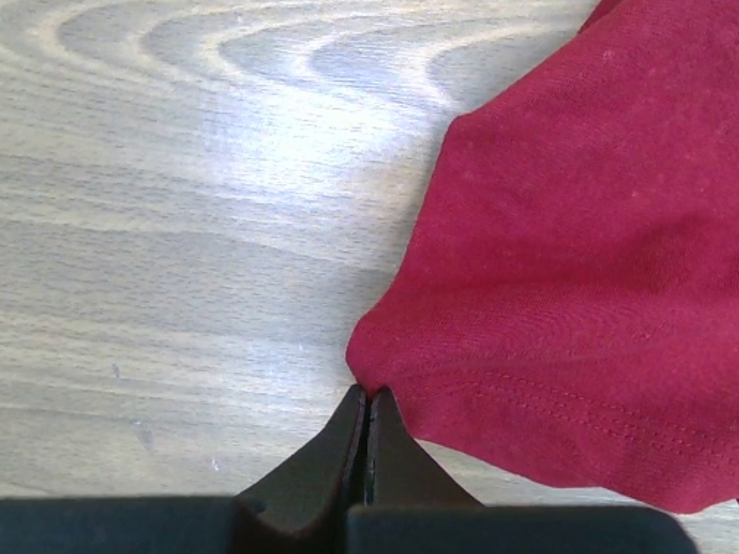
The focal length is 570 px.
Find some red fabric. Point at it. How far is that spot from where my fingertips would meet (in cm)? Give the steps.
Where the fingertips would meet: pixel (369, 399), depth ≈ 14.9 cm
Red fabric: pixel (619, 306), depth ≈ 16.7 cm
Ahead = object depth − fingertip depth = 16.7 − 14.9 = 1.8 cm
Right of the fingertips ≈ 7.2 cm
Down from the fingertips ≈ -2.5 cm
Distance = √(ahead² + right² + down²) = √(1.8² + 7.2² + (-2.5)²) = 7.8 cm
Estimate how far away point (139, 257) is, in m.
0.19
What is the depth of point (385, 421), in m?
0.12
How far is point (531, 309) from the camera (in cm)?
16.6
